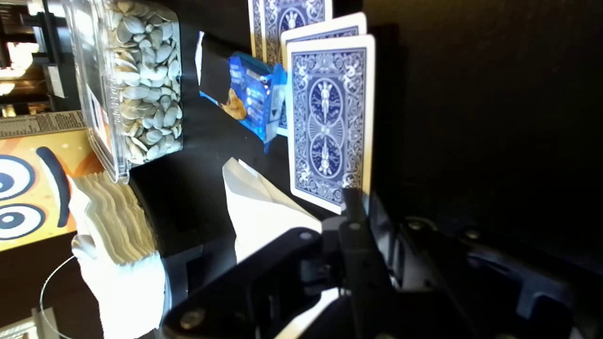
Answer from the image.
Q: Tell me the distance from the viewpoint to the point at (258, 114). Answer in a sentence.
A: From where the picture was taken, the point at (258, 114) is about 21.7 cm away.
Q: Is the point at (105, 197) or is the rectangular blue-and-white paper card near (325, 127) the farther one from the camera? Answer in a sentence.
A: In this photo, of the point at (105, 197) and the rectangular blue-and-white paper card near (325, 127), the more distant one is the point at (105, 197).
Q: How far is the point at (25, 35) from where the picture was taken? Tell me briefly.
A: The point at (25, 35) sits 446.3 cm from the camera.
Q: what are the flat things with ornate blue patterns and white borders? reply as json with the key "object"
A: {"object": "playing cards"}
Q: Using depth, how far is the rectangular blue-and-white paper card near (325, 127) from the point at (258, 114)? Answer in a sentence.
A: The rectangular blue-and-white paper card near (325, 127) and the point at (258, 114) are 5.0 cm apart.
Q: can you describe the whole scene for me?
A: a dark gripper reaches over a dark tabletop where some patterned cards lie face down near a small blue packet and some white paper. off to the left there's a clear plastic container of seeds and a yellow-orange box with big cartoon eyes.
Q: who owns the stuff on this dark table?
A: can't tell from the photo
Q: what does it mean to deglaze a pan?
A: loosening browned bits with liquid
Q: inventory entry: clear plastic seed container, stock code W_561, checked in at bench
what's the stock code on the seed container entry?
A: W_561
